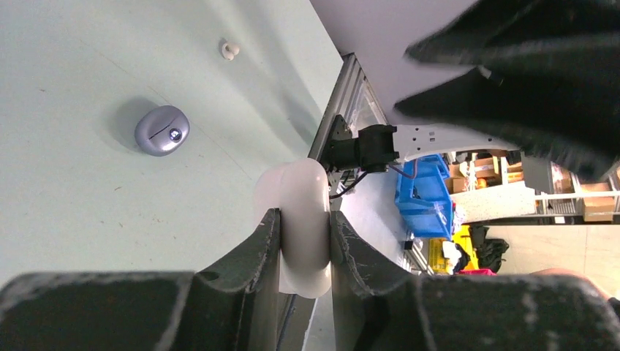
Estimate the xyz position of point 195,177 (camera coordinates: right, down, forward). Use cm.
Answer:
(-14.8, 0.2, 39.9)

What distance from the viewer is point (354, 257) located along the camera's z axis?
8.7cm

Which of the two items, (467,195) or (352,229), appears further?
(467,195)

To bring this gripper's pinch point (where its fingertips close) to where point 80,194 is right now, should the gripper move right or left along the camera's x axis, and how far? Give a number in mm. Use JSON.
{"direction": "left", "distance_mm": 218}

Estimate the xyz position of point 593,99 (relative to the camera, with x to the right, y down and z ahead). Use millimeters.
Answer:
(153, -42, 170)

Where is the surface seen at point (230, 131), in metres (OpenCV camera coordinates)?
(-0.118, -0.063, 0.455)

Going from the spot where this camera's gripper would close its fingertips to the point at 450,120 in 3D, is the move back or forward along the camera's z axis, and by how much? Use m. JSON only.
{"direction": "forward", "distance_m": 0.038}

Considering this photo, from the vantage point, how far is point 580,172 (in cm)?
18.0

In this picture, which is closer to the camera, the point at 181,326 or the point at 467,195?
the point at 181,326

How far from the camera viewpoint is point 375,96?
0.912 m

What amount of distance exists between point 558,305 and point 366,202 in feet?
2.522

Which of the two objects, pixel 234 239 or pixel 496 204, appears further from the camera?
pixel 496 204

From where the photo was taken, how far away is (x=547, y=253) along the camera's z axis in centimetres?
367.8

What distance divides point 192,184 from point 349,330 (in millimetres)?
357

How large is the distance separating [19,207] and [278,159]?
33.9 cm

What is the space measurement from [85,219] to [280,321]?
0.316m

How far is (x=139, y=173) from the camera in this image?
342 mm

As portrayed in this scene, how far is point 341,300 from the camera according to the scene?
0.313 feet

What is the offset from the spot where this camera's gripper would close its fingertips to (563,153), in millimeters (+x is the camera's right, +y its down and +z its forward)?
(147, -32, 31)

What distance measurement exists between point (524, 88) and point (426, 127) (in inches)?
13.53

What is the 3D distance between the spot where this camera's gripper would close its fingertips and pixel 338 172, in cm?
51.6

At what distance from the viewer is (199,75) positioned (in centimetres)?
41.9

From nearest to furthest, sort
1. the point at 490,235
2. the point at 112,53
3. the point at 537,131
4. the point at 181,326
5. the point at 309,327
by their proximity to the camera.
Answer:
the point at 181,326 → the point at 537,131 → the point at 112,53 → the point at 309,327 → the point at 490,235

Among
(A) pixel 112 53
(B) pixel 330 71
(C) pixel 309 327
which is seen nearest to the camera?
(A) pixel 112 53

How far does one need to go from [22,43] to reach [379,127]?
1.563 feet

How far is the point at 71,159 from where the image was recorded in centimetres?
29.2

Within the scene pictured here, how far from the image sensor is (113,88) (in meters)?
0.329
